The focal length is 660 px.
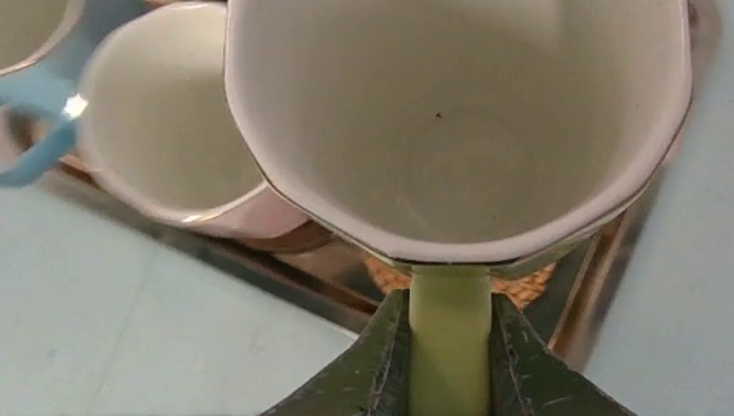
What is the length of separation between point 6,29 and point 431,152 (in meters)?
0.236

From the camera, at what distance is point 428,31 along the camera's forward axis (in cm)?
14.5

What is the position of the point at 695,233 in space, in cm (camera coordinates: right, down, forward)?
(17.7, 1.3, 33.5)

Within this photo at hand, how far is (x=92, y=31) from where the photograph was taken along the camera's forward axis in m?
0.276

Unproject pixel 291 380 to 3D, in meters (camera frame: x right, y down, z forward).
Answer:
(-0.038, 0.089, 0.346)

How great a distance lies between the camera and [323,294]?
0.348 meters

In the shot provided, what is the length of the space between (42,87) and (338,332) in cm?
17.3

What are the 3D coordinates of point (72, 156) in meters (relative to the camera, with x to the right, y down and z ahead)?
(-0.157, -0.027, 0.379)

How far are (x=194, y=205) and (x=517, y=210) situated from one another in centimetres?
14.8

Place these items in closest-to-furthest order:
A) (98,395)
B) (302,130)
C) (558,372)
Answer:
(558,372) < (302,130) < (98,395)

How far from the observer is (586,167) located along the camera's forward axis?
136 mm

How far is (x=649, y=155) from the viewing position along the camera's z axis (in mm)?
99

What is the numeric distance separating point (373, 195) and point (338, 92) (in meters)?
0.025

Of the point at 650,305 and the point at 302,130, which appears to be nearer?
the point at 302,130

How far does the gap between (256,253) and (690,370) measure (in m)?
0.236

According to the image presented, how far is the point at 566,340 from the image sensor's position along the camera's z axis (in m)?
0.326

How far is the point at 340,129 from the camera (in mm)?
139

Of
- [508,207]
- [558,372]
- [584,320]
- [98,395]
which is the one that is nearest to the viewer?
[558,372]

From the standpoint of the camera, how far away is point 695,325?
1.067ft

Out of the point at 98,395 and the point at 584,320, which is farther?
the point at 98,395

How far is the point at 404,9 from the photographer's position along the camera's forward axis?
0.139 m

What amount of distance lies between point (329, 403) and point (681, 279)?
0.300m
